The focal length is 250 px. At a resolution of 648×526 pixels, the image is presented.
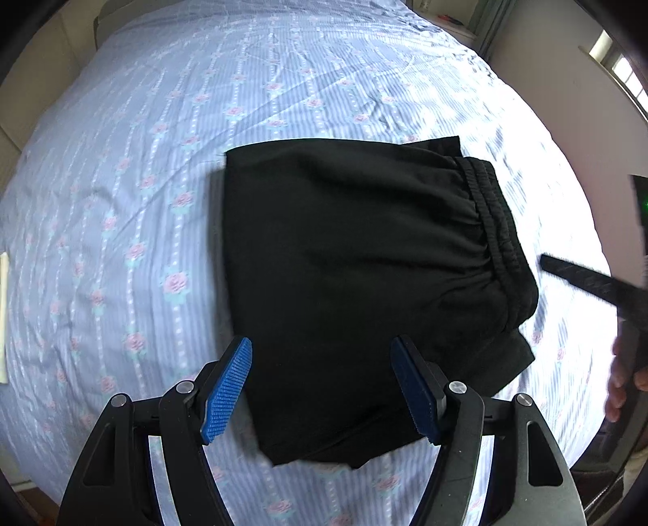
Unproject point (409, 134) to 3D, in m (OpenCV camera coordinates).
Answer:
(0.104, -0.168, 0.248)

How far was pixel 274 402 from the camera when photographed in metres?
0.157

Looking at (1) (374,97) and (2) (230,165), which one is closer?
(2) (230,165)

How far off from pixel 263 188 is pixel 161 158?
0.488 ft

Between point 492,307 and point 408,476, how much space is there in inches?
6.50

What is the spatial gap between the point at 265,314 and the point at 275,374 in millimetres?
43

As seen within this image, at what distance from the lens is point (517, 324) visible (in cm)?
17.1

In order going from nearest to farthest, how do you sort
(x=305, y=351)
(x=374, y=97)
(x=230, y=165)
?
(x=305, y=351)
(x=230, y=165)
(x=374, y=97)

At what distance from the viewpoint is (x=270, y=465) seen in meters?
0.155

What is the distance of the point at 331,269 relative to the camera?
0.185 meters

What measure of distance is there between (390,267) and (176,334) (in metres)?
0.181

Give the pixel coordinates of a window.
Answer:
(623, 73)

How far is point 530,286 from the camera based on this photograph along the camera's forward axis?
6.38 inches

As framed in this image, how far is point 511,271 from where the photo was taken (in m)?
0.171

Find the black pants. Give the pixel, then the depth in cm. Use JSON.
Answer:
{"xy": [356, 274], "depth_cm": 18.5}

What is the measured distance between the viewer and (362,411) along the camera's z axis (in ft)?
0.514

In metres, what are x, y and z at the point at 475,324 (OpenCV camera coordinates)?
(0.123, 0.038, 0.170)

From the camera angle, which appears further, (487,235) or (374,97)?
(374,97)

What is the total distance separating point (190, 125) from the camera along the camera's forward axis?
0.767 feet
